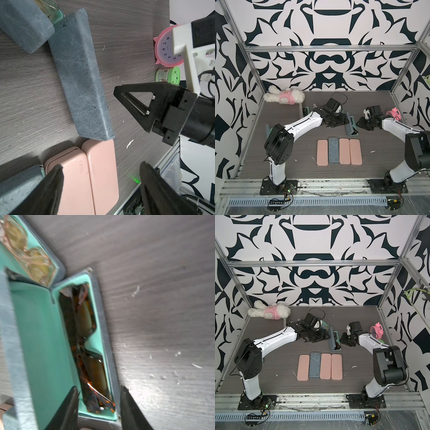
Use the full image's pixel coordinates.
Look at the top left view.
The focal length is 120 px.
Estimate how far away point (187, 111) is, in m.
0.128
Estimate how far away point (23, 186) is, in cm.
15.5
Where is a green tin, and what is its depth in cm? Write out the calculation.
Position in the image: (168, 75)
Endpoints: (155, 72), (180, 76)
Apparent span = √((180 - 155)² + (76 - 72)²) = 25 px
Real span ≈ 7.9 cm
Distance from the camera = focal length · real span / apparent span = 120 · 7.9 / 25 = 37.9 cm
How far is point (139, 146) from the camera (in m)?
0.383
